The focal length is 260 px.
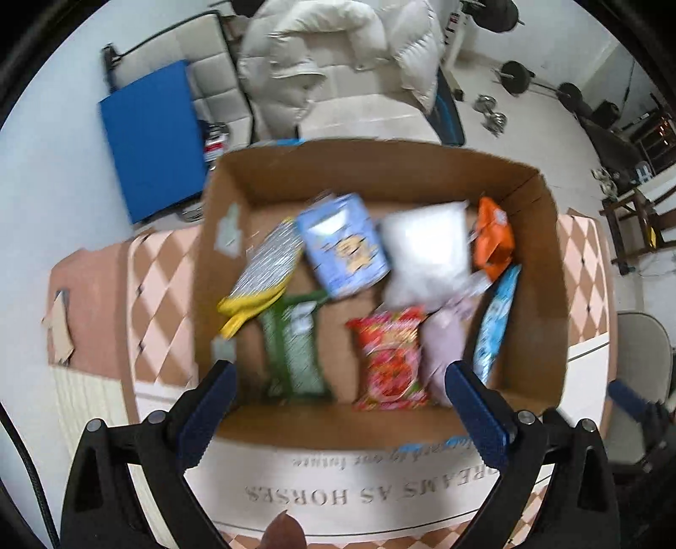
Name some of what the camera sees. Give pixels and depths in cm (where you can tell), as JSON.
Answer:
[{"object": "light blue bag", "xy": [497, 320], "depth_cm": 24.4}, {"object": "red snack bag", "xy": [390, 359], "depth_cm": 23.7}, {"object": "orange bag", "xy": [492, 236], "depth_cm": 21.6}, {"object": "open cardboard box", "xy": [545, 270], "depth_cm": 20.3}, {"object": "silver-yellow bag", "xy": [262, 270], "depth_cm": 23.4}, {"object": "white puffer jacket", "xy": [366, 35]}]

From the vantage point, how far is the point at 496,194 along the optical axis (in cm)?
24.9

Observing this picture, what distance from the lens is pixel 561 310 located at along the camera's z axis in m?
0.181

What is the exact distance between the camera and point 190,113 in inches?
18.98

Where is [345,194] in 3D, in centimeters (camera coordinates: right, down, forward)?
(0.7, -9.9, 27.1)

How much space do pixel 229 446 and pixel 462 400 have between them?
293 millimetres

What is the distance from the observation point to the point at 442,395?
8.81 inches

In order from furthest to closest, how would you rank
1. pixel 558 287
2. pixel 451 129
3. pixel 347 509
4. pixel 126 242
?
pixel 451 129, pixel 126 242, pixel 347 509, pixel 558 287

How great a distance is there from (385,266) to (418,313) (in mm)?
56

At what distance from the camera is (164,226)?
0.592 metres

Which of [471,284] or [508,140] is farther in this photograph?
[508,140]

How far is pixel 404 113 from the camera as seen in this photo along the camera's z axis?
649 mm

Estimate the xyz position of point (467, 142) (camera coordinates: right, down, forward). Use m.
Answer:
(0.651, -0.731, 1.075)

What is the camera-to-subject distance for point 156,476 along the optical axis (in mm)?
42

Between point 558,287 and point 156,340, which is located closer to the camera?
point 558,287

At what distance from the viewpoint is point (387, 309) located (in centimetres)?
25.7

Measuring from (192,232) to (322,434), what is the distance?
28.2 centimetres

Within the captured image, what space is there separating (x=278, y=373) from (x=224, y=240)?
133mm
